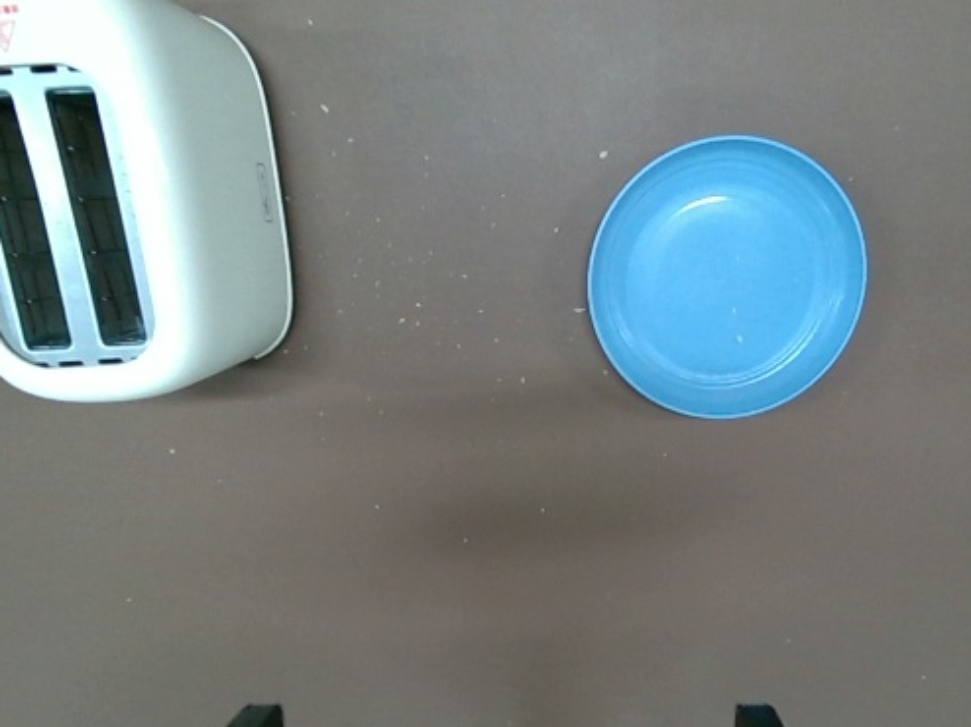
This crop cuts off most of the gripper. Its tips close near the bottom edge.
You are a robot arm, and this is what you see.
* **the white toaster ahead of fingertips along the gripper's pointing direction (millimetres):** 274
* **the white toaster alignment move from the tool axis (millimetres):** left by 246, up by 181
